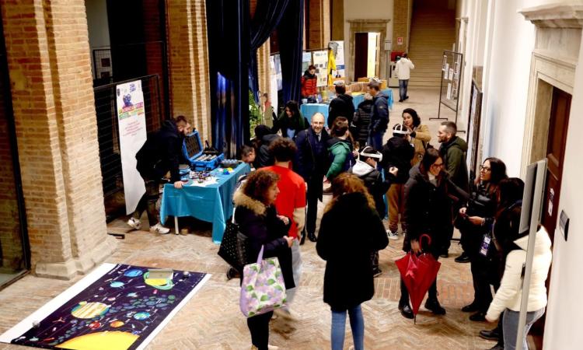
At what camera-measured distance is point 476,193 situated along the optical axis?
18.7ft

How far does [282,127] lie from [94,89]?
353 cm

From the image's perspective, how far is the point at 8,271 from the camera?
22.1ft

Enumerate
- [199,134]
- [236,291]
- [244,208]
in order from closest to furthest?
1. [244,208]
2. [236,291]
3. [199,134]

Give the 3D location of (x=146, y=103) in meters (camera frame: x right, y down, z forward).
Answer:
(-2.67, -1.31, 10.27)

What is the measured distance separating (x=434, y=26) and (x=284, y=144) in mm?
23257

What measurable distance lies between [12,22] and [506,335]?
573cm

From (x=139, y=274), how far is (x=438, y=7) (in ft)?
81.8

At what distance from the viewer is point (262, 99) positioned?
12891 millimetres

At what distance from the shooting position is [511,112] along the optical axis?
640 centimetres

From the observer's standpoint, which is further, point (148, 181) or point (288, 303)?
point (148, 181)

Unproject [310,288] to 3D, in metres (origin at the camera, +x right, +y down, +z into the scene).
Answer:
(0.22, 1.30, 6.41)

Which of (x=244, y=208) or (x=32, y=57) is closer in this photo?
(x=244, y=208)

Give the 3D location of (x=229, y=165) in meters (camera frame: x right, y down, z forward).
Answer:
(-0.94, -0.15, 8.51)

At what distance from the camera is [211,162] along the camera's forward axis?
8406mm

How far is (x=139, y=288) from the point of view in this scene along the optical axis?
21.0ft

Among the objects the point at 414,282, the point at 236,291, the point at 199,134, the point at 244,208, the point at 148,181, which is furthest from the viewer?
the point at 199,134

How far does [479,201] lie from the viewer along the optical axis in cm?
541

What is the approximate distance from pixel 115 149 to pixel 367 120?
5.23 metres

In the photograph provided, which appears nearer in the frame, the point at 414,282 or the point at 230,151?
the point at 414,282

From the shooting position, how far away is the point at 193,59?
31.6 ft

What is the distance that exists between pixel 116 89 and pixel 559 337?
6586 millimetres

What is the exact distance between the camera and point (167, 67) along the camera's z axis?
31.9 feet
